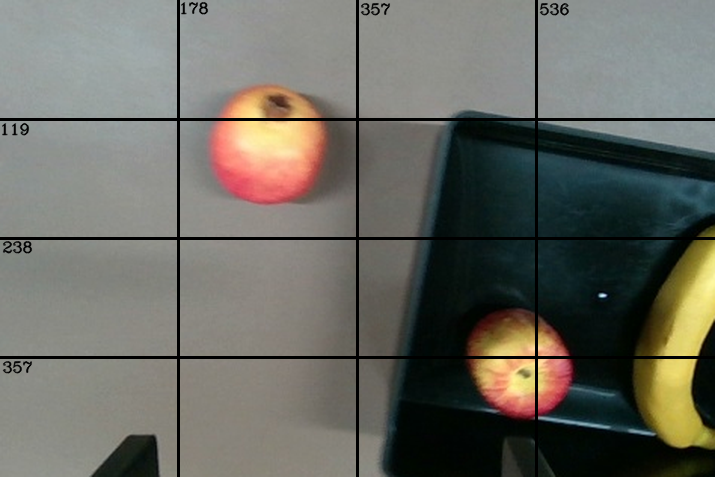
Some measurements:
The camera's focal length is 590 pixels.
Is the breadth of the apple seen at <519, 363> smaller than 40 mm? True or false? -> false
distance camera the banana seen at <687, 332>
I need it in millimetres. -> 426
